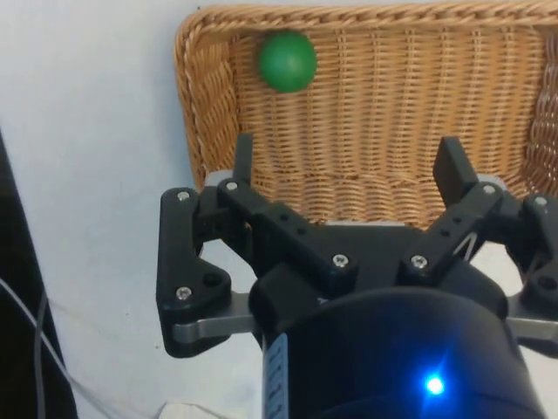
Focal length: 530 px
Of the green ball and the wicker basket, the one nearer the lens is the green ball.
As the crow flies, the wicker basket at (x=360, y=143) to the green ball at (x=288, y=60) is 109 mm.
